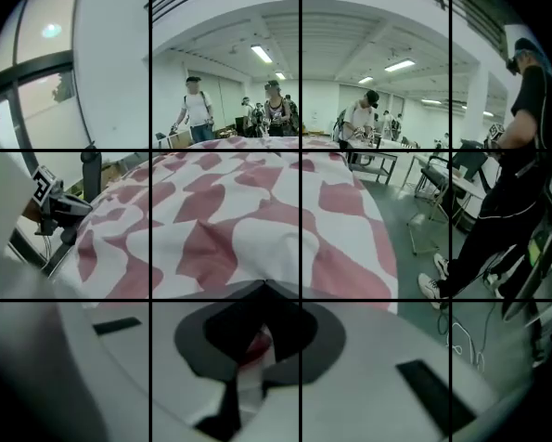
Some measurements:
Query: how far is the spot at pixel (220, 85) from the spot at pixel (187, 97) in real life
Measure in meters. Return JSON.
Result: {"answer_m": 3.08}
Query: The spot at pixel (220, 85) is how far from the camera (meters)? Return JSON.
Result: {"answer_m": 3.32}
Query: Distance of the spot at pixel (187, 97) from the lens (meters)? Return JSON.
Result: {"answer_m": 1.57}
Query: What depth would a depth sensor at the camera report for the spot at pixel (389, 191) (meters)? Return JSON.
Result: {"answer_m": 1.72}
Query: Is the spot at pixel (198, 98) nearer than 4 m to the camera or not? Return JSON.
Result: {"answer": true}
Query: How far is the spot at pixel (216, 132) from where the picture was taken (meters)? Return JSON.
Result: {"answer_m": 3.88}
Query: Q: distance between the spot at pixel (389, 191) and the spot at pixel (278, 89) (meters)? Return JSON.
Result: {"answer_m": 2.19}
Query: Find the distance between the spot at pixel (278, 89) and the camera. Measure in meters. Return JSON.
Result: {"answer_m": 1.57}
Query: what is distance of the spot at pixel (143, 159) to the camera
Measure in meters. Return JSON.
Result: {"answer_m": 1.55}
